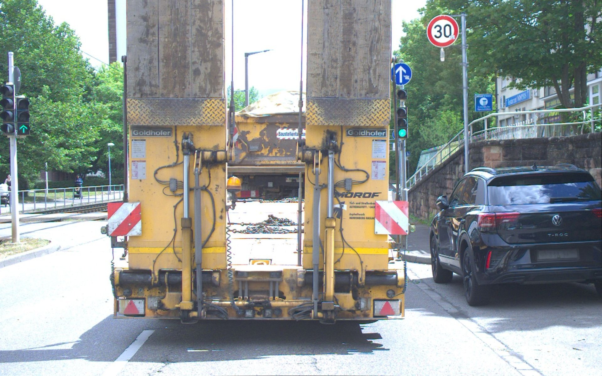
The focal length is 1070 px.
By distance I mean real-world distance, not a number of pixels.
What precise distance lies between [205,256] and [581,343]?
346 centimetres

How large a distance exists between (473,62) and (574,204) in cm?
1219

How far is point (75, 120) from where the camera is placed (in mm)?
62528

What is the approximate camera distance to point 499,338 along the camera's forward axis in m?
10.1

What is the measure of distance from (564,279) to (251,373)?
4.79 meters

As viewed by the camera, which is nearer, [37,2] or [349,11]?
[349,11]

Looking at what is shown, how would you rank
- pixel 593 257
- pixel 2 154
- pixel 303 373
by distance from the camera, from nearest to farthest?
pixel 303 373
pixel 593 257
pixel 2 154

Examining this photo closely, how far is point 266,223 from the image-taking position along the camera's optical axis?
45.1ft

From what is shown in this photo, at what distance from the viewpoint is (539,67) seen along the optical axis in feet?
74.7

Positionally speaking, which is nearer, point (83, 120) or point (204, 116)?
point (204, 116)

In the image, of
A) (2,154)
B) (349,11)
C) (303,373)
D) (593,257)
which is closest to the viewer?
(303,373)

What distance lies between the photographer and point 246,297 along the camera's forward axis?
930 cm

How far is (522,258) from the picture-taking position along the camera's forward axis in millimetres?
11566

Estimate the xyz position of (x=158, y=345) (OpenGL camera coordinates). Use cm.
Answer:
(-123, -141, -943)

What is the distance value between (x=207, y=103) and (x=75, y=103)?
5653cm

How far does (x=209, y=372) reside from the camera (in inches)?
334

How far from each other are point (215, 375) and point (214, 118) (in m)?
2.11

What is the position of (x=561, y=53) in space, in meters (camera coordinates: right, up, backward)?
(5.69, 2.83, -23.28)

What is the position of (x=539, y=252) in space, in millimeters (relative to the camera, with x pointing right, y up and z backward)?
(2577, -725, -11530)

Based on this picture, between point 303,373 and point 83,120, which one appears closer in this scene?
point 303,373

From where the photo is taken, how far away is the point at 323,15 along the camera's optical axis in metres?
8.91

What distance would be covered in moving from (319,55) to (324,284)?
1.88 meters

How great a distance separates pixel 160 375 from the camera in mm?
8185
